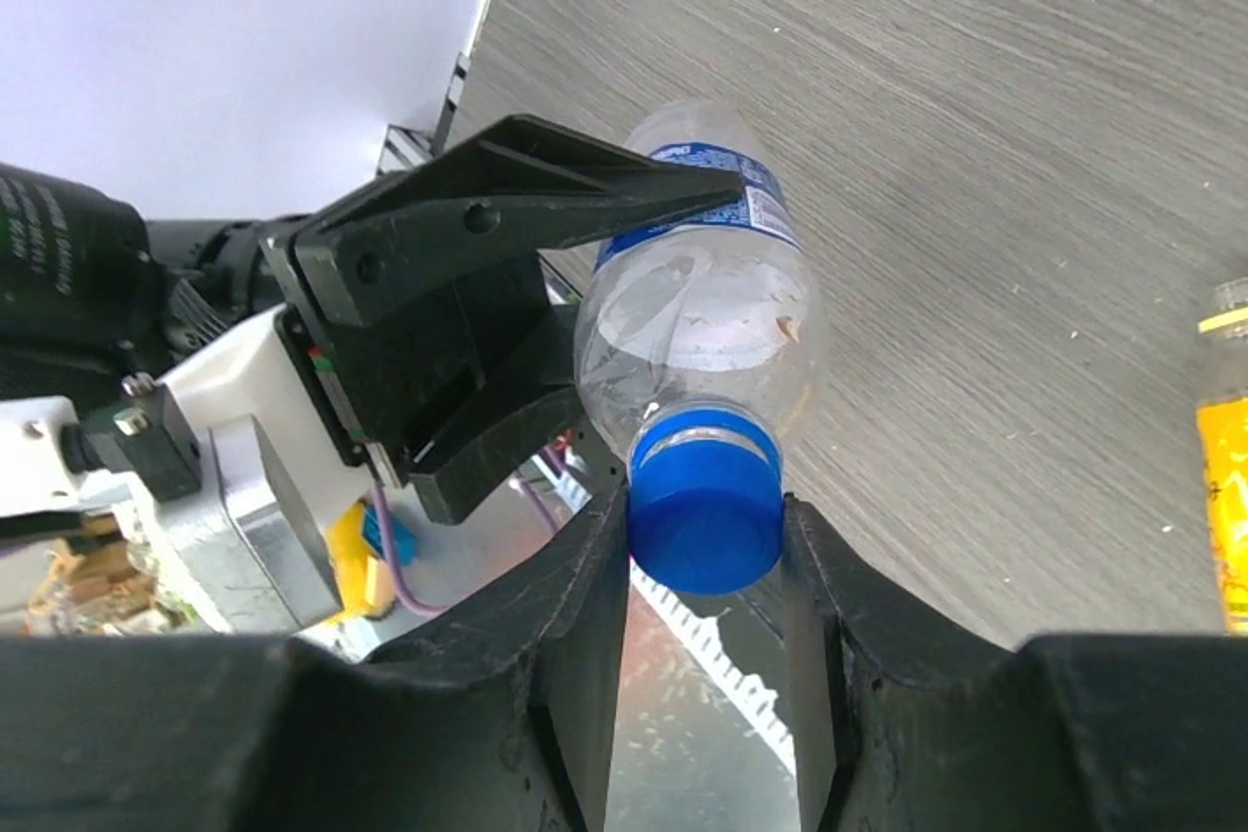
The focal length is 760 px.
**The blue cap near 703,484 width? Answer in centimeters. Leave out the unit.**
3

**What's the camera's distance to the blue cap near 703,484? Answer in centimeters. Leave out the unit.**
13

